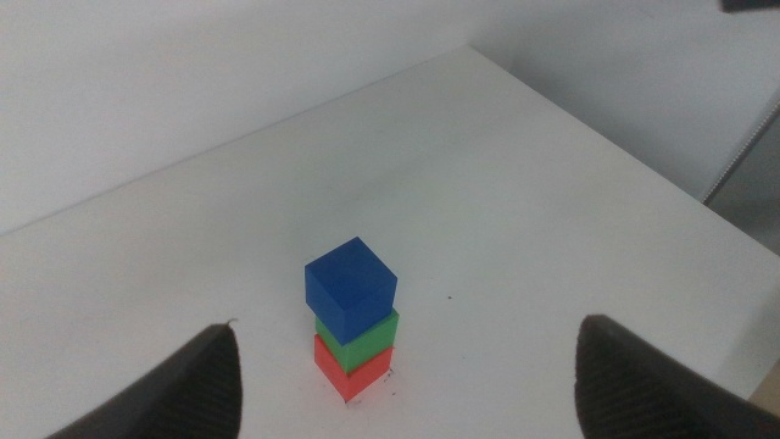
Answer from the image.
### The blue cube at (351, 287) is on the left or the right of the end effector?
Left, that's it.

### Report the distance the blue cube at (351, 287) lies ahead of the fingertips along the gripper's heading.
Close to 0.257 m.

